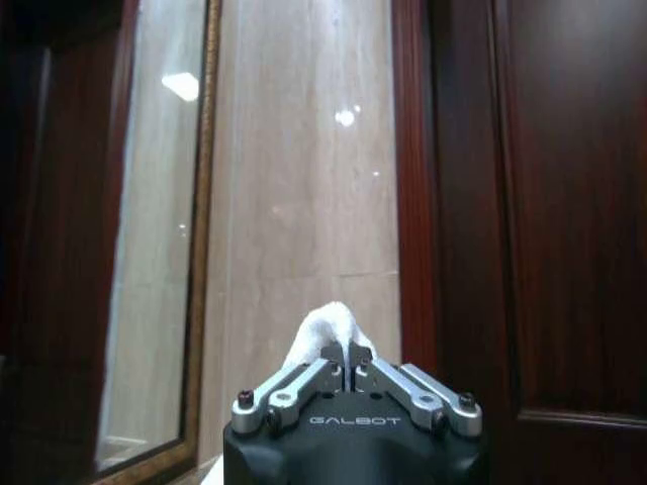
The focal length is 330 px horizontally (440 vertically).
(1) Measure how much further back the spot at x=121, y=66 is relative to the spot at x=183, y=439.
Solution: By about 35 cm.
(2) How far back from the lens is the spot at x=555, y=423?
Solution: Maybe 60 cm.
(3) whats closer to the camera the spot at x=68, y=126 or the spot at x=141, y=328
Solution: The spot at x=141, y=328 is in front.
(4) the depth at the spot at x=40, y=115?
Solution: 124 cm or so.
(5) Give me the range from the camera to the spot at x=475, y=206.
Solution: Roughly 70 cm.
